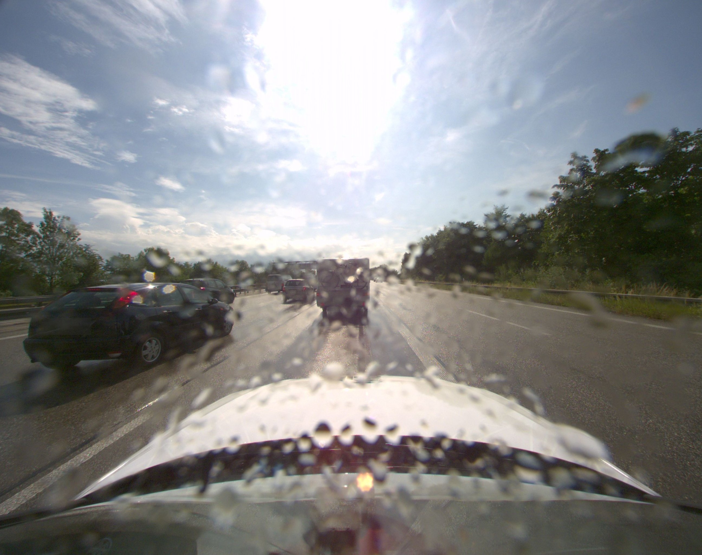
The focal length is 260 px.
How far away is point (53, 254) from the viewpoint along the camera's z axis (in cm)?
3251

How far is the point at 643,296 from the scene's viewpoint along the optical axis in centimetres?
991

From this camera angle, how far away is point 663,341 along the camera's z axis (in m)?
5.81

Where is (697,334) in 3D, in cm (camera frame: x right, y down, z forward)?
(855, 143, 656)

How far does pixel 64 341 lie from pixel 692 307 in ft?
50.7

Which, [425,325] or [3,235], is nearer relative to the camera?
[425,325]

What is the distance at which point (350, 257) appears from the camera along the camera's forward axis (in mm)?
10968

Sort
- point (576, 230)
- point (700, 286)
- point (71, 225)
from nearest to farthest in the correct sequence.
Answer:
point (700, 286) → point (576, 230) → point (71, 225)

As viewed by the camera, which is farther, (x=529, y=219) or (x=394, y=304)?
(x=529, y=219)

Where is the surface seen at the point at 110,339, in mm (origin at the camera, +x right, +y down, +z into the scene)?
(-3625, 923, 3874)

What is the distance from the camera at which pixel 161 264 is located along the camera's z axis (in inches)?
1859

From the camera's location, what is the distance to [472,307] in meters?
12.6

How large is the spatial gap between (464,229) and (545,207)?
1859 centimetres

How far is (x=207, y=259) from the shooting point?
68313 millimetres

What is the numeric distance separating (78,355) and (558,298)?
17595mm

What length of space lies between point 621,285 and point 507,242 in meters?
18.9

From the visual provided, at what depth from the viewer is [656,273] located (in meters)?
12.1

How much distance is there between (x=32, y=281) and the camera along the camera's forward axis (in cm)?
2984

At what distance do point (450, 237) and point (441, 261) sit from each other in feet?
39.0

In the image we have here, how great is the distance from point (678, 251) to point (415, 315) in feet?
51.1

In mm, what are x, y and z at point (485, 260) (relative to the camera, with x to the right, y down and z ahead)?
(14164, -1723, 28655)

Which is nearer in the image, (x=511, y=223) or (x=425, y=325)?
(x=425, y=325)

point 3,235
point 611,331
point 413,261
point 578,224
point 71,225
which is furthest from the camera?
point 413,261
